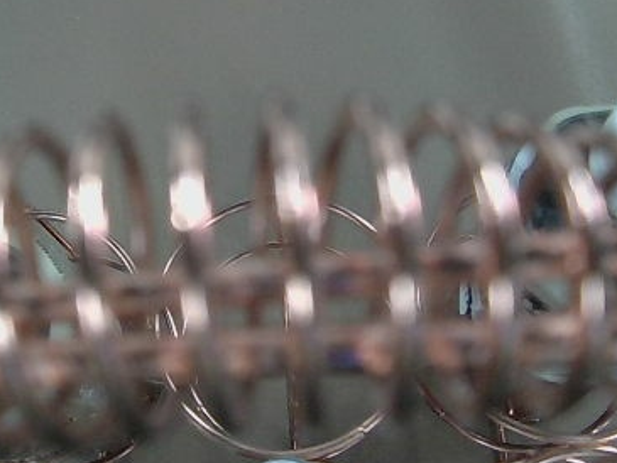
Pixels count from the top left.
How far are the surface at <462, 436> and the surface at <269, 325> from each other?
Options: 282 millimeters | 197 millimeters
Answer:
197 millimeters
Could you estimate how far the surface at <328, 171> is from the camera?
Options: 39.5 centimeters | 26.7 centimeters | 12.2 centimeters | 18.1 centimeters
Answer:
39.5 centimeters
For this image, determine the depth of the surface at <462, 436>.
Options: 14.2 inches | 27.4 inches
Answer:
14.2 inches
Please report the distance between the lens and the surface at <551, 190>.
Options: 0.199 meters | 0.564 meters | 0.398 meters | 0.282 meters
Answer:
0.199 meters
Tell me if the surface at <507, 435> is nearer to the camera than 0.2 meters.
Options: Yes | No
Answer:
No
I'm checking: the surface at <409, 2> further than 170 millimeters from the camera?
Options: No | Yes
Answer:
Yes
